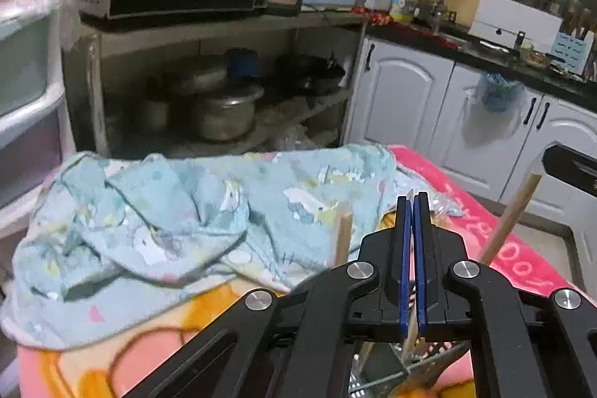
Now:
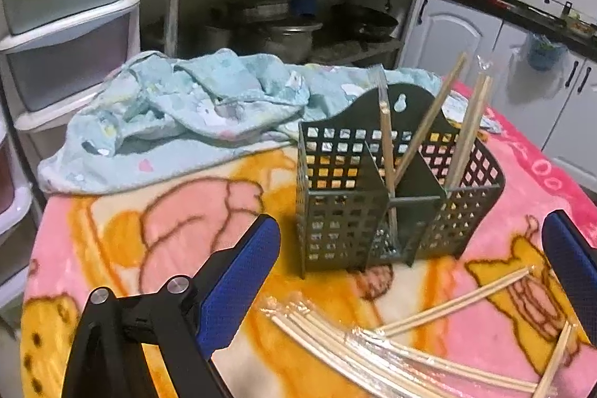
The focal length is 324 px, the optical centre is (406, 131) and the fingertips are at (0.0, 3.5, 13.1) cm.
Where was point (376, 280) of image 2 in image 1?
out of view
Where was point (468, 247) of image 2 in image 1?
[439, 378]
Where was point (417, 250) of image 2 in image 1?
[388, 393]
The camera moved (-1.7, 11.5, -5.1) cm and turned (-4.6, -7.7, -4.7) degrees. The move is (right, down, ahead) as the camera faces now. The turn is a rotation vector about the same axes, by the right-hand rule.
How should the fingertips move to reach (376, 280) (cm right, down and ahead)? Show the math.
Same point in image 1: out of view, so can't triangulate
Depth ≈ 28.0 cm
Right of the camera ≈ -2.8 cm
Down from the camera ≈ 14.0 cm
From the fingertips = (right, down, depth) − fingertips = (-2.8, 14.0, 28.0) − (0.0, 3.5, 13.1) = (-2.8, 10.5, 14.9) cm
Would the fingertips close on that exact spot? no
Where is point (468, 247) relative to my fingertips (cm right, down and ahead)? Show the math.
Same point in image 1: (439, 378)
Lens distortion: too large to triangulate
Depth ≈ 34.7 cm
Right of the camera ≈ 7.0 cm
Down from the camera ≈ 13.2 cm
From the fingertips = (right, down, depth) − fingertips = (7.0, 13.2, 34.7) − (0.0, 3.5, 13.1) = (7.0, 9.7, 21.6) cm
Would the fingertips close on that exact spot? no
